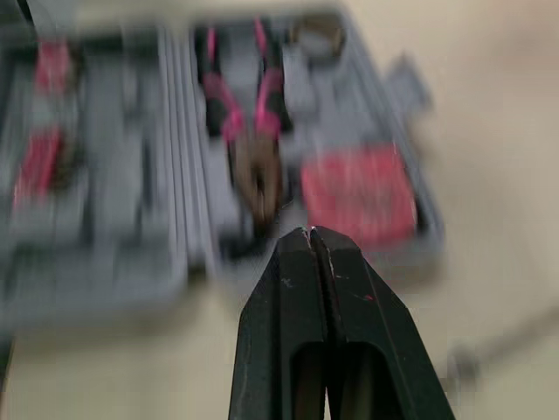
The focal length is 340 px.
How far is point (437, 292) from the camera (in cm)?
16.8
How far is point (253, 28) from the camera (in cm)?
24.7
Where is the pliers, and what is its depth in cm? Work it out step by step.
Position in the image: (253, 148)
Opposite edges: (208, 131), (290, 119)
Apparent size = √((290 − 208)² + (131 − 119)²) = 83 px
Real size ≈ 4.9 cm
Distance from the camera = focal length × real size / apparent size = 340 × 4.9 / 83 = 20.1 cm
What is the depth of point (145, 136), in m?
0.20
